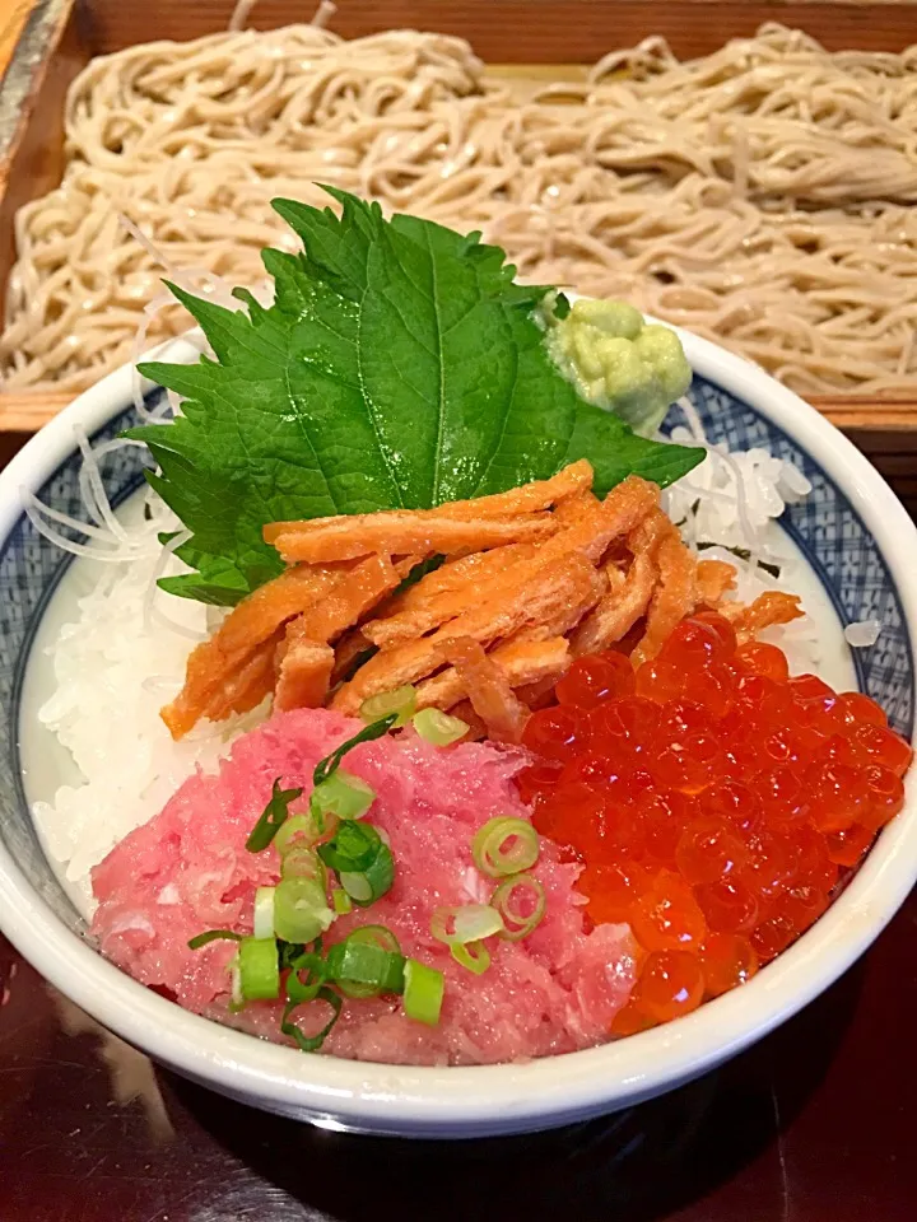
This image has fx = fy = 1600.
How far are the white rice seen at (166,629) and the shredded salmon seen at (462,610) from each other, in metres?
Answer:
approximately 0.050 metres
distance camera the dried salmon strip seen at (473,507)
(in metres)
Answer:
approximately 0.204 metres
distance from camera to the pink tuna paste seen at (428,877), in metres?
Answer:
approximately 0.177 metres
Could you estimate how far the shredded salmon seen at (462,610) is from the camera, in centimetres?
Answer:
approximately 19.6 centimetres
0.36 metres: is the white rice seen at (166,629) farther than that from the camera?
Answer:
no
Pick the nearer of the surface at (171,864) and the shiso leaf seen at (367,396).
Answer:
the surface at (171,864)
